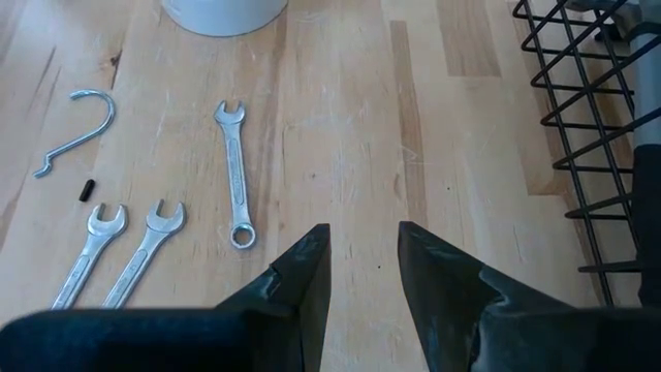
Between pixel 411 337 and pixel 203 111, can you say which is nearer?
pixel 411 337

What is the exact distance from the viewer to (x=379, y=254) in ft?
0.714

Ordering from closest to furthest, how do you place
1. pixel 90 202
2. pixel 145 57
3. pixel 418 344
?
pixel 418 344 → pixel 90 202 → pixel 145 57

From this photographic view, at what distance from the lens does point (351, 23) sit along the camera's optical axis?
284 millimetres

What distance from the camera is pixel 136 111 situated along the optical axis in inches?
9.81

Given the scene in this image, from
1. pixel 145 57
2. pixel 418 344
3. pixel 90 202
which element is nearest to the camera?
pixel 418 344

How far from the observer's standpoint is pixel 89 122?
24.5 centimetres

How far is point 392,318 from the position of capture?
205mm

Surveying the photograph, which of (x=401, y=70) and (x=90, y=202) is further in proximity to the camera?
(x=401, y=70)

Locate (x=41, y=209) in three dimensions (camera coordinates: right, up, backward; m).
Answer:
(-0.192, -0.018, -0.221)

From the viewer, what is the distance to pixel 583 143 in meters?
0.251

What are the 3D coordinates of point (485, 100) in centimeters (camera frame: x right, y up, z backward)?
(12.3, 6.5, -26.1)

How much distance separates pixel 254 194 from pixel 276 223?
2.6 cm

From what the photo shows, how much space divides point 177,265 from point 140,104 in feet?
0.416

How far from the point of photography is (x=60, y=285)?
0.672ft

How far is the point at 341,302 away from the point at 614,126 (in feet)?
0.817

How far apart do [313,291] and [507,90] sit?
0.853 ft

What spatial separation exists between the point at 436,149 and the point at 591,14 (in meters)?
0.204

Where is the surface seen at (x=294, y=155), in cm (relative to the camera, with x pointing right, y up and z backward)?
(-2.4, 2.0, -24.0)

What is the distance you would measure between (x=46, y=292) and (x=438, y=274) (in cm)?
24.1

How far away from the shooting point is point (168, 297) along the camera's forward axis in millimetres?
205

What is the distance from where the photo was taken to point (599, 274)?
0.701 ft

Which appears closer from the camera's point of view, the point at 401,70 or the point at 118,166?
the point at 118,166
